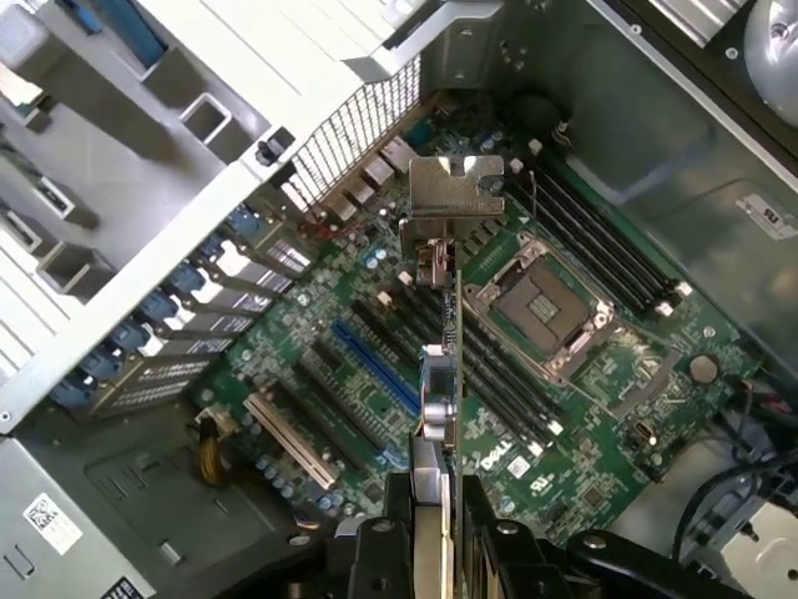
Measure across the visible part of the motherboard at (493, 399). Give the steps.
Physical size ≈ 30.2 cm
Opposite edges: (312, 217), (612, 519)
Apparent size = sqrt((612 - 312)^2 + (519 - 217)^2) = 426 px
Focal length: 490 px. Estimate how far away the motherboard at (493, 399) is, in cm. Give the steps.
Depth = focal length * physical size / apparent size = 490 * 30.2 / 426 = 34.7 cm
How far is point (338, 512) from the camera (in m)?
0.348
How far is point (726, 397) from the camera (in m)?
0.352
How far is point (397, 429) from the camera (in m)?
0.355
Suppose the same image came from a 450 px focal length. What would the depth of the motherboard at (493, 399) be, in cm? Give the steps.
Depth = focal length * physical size / apparent size = 450 * 30.2 / 426 = 31.9 cm
